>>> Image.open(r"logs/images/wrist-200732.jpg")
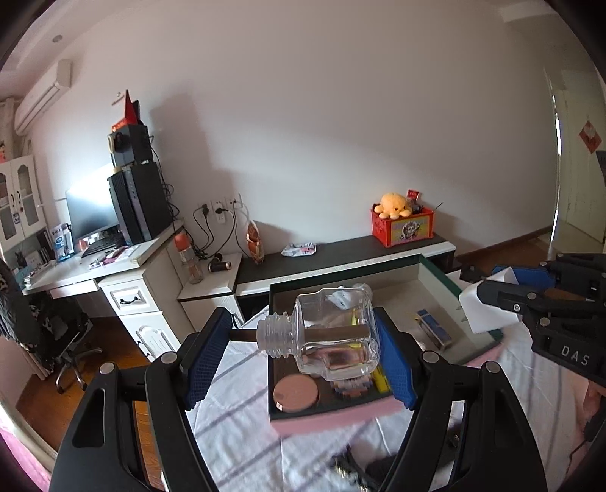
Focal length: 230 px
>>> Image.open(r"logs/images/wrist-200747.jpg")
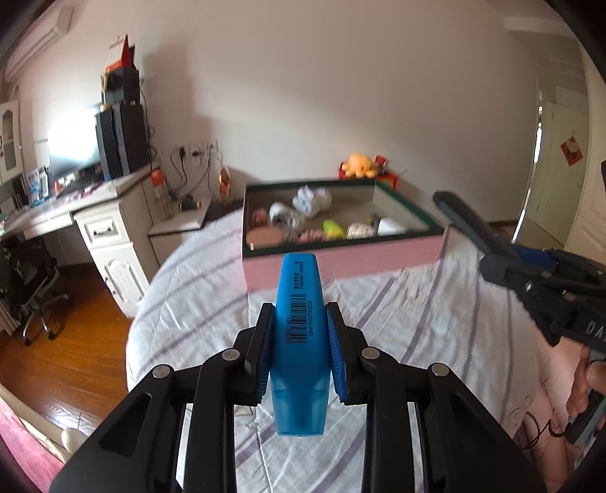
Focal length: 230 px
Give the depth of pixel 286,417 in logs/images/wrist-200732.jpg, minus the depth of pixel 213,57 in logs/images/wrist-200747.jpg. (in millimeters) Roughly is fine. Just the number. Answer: -729
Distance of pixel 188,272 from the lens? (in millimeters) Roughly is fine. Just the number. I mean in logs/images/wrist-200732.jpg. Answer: 1115
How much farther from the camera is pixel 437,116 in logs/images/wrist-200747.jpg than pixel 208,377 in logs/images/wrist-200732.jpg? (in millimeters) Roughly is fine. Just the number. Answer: 1218
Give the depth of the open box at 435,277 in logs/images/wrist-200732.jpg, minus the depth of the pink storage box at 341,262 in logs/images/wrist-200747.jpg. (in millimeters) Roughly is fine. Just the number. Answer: 67
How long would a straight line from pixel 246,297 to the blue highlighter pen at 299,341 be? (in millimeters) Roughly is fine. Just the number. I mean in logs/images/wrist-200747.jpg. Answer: 179
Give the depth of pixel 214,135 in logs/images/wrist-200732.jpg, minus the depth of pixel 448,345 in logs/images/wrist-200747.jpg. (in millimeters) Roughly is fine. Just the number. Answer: 904
